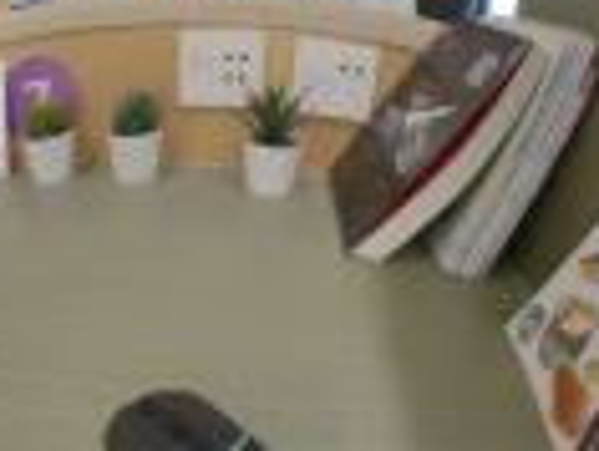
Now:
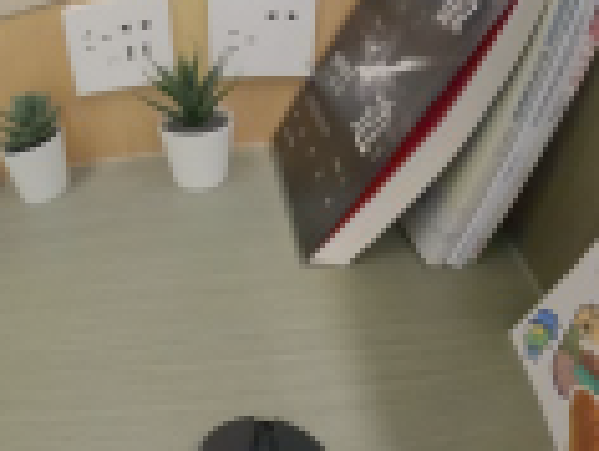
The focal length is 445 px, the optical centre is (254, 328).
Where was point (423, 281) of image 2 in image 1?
[440, 284]
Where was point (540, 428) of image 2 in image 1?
[527, 395]
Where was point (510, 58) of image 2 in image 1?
[514, 108]
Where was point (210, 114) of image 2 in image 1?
[286, 136]
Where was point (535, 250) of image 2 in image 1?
[532, 270]
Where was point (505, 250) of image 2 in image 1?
[508, 272]
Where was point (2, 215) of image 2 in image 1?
[93, 188]
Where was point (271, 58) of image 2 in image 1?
[338, 103]
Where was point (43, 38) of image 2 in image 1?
[160, 50]
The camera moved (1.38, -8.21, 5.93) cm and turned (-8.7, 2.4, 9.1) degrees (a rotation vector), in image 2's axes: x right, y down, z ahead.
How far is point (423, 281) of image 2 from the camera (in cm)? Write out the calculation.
Same point in image 1: (440, 284)
Lens distortion: too large to triangulate
Depth ≈ 28.7 cm
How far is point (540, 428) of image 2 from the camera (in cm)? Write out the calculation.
Same point in image 1: (527, 395)
Lens distortion: too large to triangulate
Depth ≈ 21.5 cm
